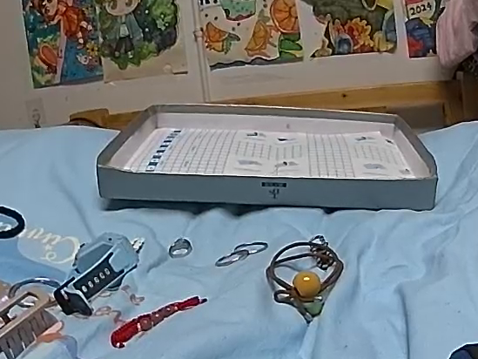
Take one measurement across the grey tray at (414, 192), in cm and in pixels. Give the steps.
True size ≈ 38.0 cm
Edge pixels: (103, 150), (433, 161)
Size in the image = sqrt((433 - 103)^2 + (161 - 150)^2) = 330 px
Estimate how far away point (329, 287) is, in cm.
35.2
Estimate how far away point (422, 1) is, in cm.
127.0
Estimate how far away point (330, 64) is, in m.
1.37
